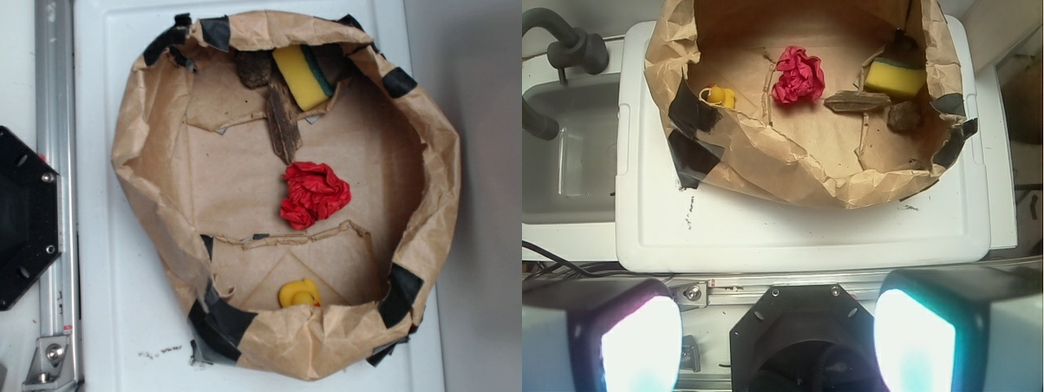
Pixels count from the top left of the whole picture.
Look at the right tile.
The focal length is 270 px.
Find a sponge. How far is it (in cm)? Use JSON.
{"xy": [895, 79], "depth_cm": 26.6}
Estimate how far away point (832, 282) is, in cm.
28.0
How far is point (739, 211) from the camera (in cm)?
29.0
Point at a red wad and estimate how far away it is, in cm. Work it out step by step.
Position in the image: (797, 75)
Opposite edges: (798, 46), (798, 103)
Size in the image = 103 - 46 = 57 px
Actual size ≈ 5.9 cm
Distance from the camera = focal length * actual size / size in the image = 270 * 5.9 / 57 = 27.9 cm
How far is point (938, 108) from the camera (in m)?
0.192
